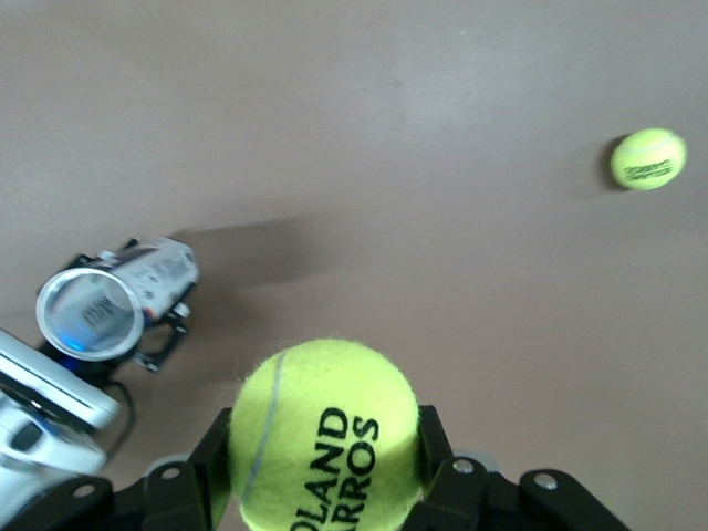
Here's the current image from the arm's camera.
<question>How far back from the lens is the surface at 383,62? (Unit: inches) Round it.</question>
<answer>approximately 19 inches</answer>
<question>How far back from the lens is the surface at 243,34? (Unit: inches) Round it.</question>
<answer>approximately 19 inches</answer>
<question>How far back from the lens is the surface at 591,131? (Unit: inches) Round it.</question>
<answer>approximately 20 inches</answer>
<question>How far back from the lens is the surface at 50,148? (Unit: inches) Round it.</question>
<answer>approximately 20 inches</answer>
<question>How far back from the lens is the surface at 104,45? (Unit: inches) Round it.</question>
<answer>approximately 19 inches</answer>
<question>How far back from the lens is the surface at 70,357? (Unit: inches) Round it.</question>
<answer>approximately 15 inches</answer>
